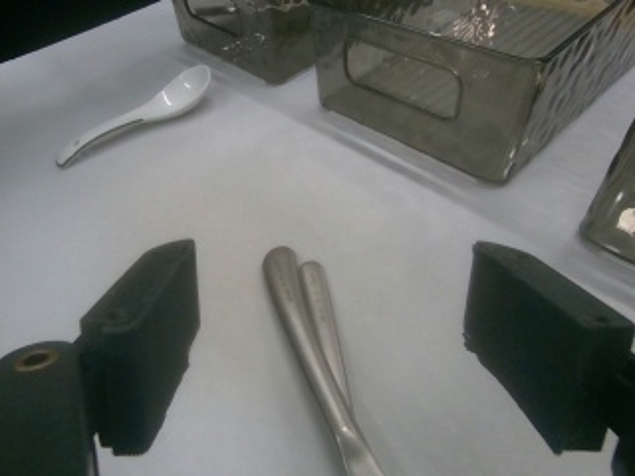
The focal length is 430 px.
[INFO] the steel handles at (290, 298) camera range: 21cm
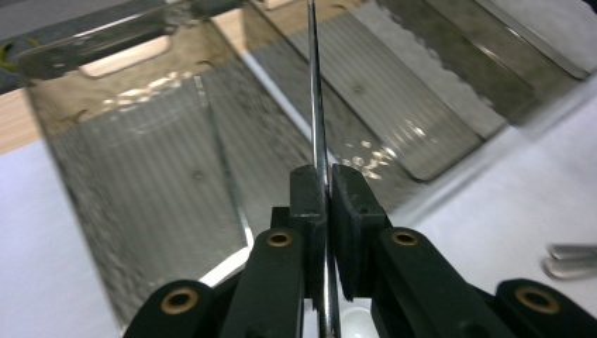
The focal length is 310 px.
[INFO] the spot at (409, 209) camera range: 28cm
